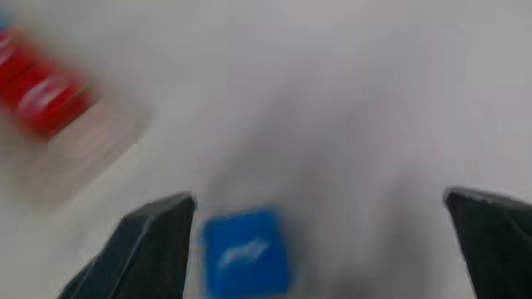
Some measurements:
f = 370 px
[request] Please report the distance between the lens and the blue block located at 246,265.
[reply] roughly 12.8 centimeters
[request] Could you tell me the width of the blue block located at 246,265?
[reply] roughly 2.9 centimeters
